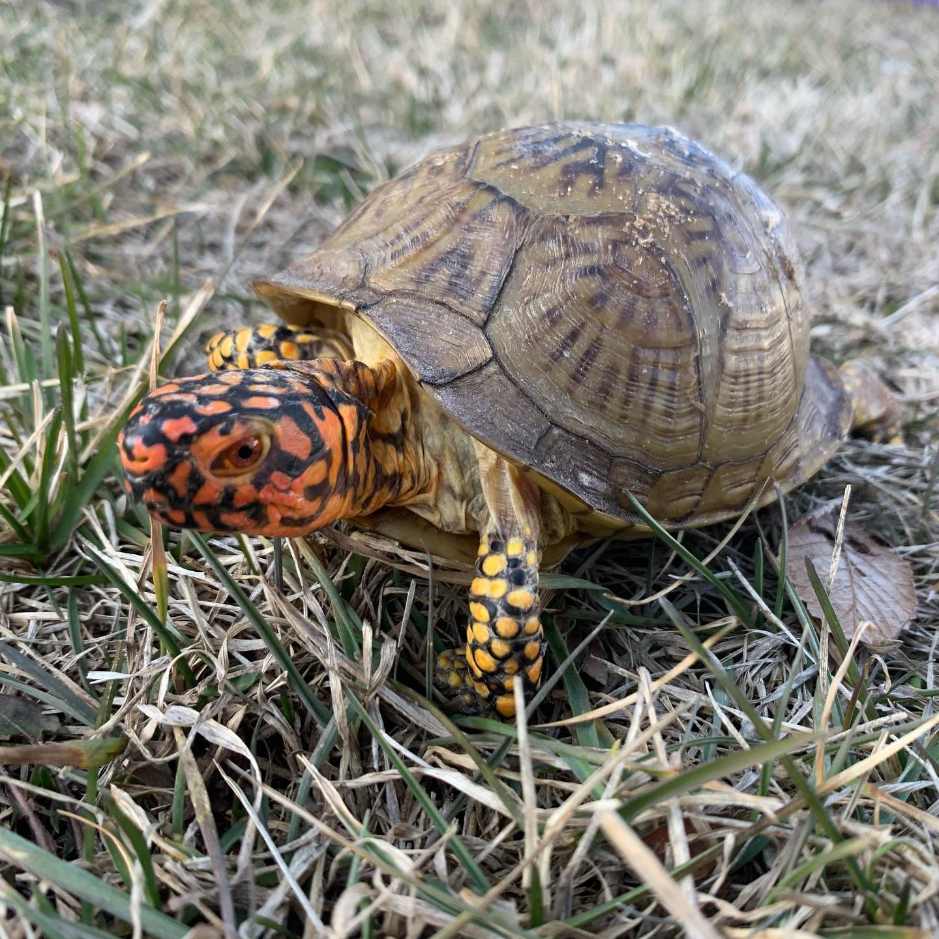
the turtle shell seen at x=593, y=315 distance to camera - 7.1 in.
